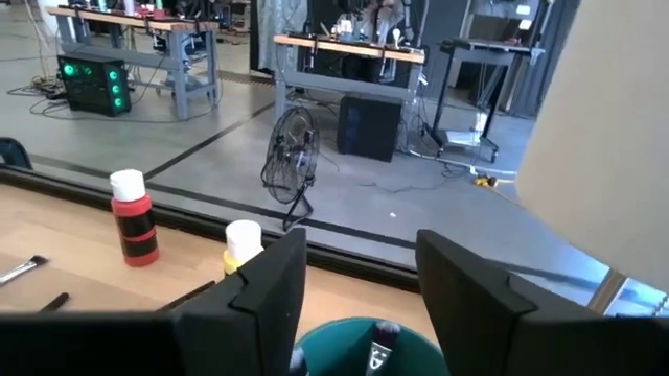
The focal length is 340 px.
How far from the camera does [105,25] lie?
324.8 cm

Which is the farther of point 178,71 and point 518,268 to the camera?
point 178,71

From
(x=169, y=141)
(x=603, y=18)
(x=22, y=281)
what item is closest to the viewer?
(x=603, y=18)

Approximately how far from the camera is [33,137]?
250.1 cm

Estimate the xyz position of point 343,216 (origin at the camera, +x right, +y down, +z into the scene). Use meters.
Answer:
(0.062, 0.189, 2.022)

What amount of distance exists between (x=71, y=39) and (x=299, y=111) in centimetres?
265.6

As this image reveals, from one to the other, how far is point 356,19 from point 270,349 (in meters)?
3.208

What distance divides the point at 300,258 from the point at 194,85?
12.387 ft

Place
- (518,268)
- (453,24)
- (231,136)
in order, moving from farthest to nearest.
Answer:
(453,24) → (231,136) → (518,268)

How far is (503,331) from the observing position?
62mm

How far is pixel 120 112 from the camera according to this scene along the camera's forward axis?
3.129m

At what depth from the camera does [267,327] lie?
0.210 ft

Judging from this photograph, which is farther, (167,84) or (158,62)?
(167,84)

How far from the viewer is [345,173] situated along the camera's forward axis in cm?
254.4

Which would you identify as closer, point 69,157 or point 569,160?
point 569,160

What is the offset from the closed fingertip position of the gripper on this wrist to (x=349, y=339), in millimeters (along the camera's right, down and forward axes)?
(-2, 60, 62)

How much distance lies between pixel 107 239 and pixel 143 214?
93 millimetres

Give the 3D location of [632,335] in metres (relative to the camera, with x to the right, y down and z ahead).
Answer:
(0.035, 0.017, 0.039)

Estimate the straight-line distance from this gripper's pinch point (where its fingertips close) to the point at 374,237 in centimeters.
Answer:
180.1

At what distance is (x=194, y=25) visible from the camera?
3089 mm

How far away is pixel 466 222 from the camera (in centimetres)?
211.7

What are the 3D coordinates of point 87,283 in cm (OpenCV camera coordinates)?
(-23.9, 9.6, 32.7)

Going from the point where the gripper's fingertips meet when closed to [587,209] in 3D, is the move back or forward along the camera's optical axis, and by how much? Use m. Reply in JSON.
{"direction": "forward", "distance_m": 0.055}

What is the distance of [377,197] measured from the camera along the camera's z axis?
2274 millimetres

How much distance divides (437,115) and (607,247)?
3186 millimetres

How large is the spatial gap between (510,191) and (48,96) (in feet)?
13.913

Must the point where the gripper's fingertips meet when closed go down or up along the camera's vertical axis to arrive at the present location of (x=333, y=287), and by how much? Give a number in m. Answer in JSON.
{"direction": "down", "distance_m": 0.090}
